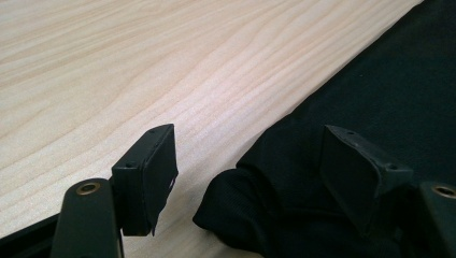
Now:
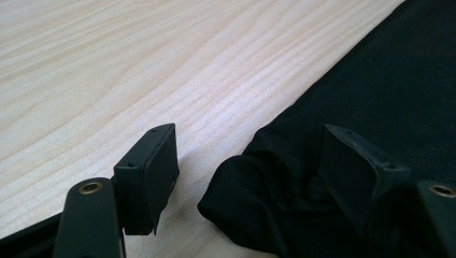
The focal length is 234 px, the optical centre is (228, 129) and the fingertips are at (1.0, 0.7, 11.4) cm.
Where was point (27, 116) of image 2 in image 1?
[35, 120]
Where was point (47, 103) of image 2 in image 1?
[55, 108]
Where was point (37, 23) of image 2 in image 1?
[40, 25]
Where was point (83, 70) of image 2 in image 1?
[89, 76]
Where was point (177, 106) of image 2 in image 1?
[182, 116]
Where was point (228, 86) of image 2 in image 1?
[229, 99]
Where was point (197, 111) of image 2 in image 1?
[201, 121]
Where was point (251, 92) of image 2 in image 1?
[250, 106]
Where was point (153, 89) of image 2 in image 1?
[159, 99]
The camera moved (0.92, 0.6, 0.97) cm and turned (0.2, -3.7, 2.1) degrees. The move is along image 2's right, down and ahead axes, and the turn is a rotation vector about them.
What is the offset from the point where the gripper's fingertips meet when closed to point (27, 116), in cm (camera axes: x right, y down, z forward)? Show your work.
Match in image 1: (35, 120)
Lens distortion: small
Without the rotation = (35, 120) rotated by (-0.2, 3.7, -2.1) degrees = (59, 128)
Disparity in x = 59 - 27 = 32 px
Pixels from centre = 59 - 228 = -169 px
Depth = (focal length * move right - pixels from centre * move ahead) / disparity = (234 * 0.92 - (-169) * 0.97) / 32 = (215.28 - (-163.93)) / 32 = 379.21 / 32 = 11.9 cm
Right of the camera = (x - centre x) * depth / focal length = (27 - 228) * 11.9 / 234 = -10.2 cm
Down from the camera = (y - centre y) * depth / focal length = (116 - 129) * 11.9 / 234 = -0.7 cm
Offset = (right, down, depth) - fingertips = (-10.2, -0.7, 11.9) - (1.0, 0.7, 11.4) = (-11.2, -1.4, 0.5) cm
If I closed now, would that point be between the fingertips? no
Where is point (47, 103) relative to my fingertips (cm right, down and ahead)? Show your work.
Match in image 1: (55, 108)
Lens distortion: small
Without the rotation = (55, 108) rotated by (-0.2, 3.7, -2.1) degrees = (77, 116)
Disparity in x = 77 - 47 = 30 px
Pixels from centre = 77 - 228 = -151 px
Depth = (focal length * move right - pixels from centre * move ahead) / disparity = (234 * 0.92 - (-151) * 0.97) / 30 = (215.28 - (-146.47)) / 30 = 361.75 / 30 = 12.1 cm
Right of the camera = (x - centre x) * depth / focal length = (47 - 228) * 12.1 / 234 = -9.4 cm
Down from the camera = (y - centre y) * depth / focal length = (103 - 129) * 12.1 / 234 = -1.3 cm
Offset = (right, down, depth) - fingertips = (-9.4, -1.3, 12.1) - (1.0, 0.7, 11.4) = (-10.4, -2.0, 0.7) cm
If I closed now, would that point be between the fingertips? no
